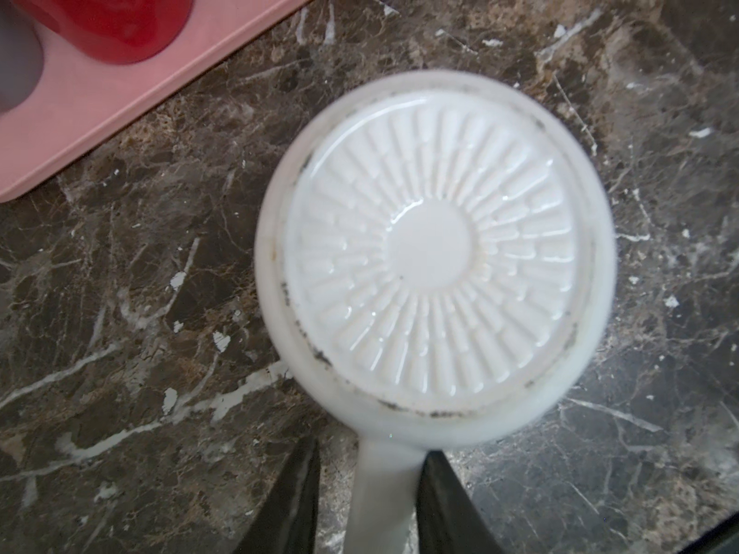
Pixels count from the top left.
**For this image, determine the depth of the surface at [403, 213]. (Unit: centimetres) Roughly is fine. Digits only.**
8

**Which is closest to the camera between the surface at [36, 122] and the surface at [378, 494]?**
surface at [378, 494]

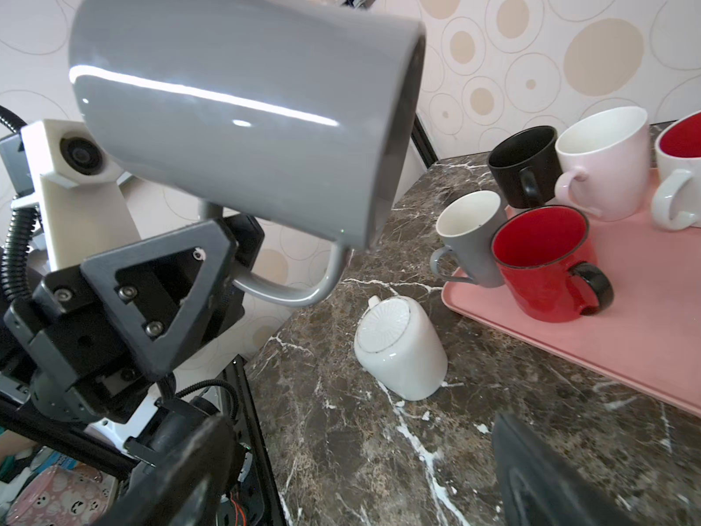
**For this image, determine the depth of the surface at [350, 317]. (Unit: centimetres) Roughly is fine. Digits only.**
55

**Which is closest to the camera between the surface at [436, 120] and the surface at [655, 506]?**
surface at [655, 506]

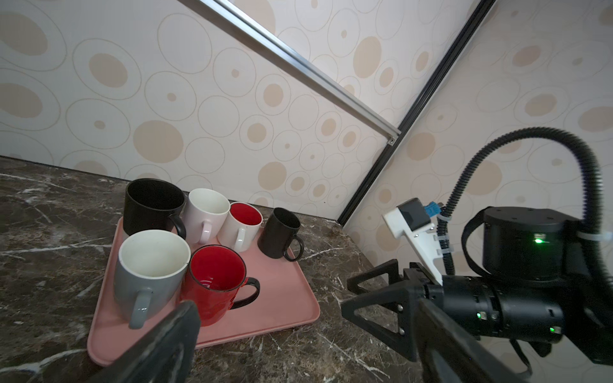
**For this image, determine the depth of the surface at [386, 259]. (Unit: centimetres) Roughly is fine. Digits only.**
85

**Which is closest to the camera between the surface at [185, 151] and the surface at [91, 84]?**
surface at [91, 84]

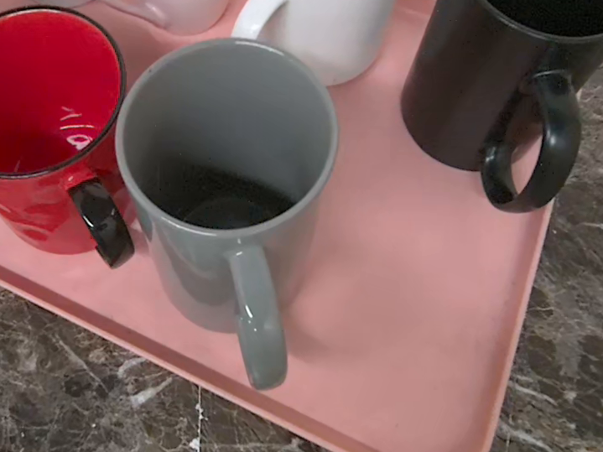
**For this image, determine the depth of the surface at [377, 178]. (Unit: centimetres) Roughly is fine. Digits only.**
34

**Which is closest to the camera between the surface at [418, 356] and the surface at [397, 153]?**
surface at [418, 356]

